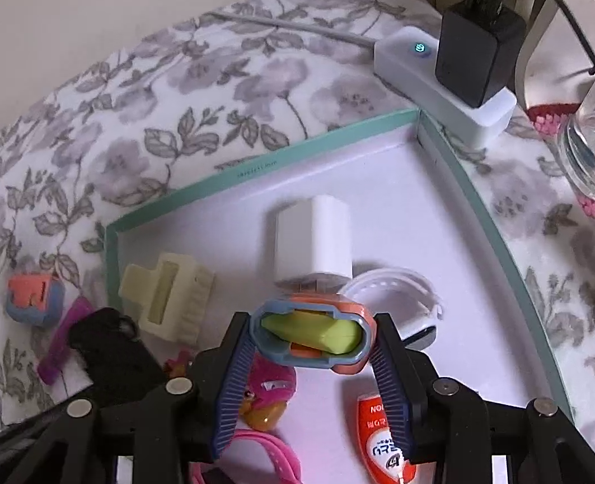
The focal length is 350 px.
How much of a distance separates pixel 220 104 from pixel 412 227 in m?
0.19

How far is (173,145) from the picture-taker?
27.3 centimetres

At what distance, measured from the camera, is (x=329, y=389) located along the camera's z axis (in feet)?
0.59

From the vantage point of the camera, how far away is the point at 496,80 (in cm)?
17.8

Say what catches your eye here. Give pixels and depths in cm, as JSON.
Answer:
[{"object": "blue-orange block toy", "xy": [313, 332], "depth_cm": 10.2}, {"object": "teal-rimmed white tray", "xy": [462, 233], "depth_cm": 19.8}]

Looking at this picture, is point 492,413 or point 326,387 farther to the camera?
point 326,387

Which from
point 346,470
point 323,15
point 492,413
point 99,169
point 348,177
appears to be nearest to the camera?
point 492,413

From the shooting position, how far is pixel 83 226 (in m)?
0.26

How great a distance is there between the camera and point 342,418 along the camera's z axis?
173 mm

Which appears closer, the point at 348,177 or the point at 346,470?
the point at 346,470

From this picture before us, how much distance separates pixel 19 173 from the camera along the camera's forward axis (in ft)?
1.03

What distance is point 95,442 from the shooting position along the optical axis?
5.8cm

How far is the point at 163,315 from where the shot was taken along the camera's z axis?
7.49 inches

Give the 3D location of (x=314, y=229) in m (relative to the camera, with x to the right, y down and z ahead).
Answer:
(0.009, -0.007, 0.188)

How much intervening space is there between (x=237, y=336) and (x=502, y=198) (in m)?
0.20

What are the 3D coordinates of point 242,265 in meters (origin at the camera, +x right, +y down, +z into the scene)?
(-0.035, 0.015, 0.218)

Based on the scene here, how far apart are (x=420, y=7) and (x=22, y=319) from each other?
0.50 meters

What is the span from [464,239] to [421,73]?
125mm
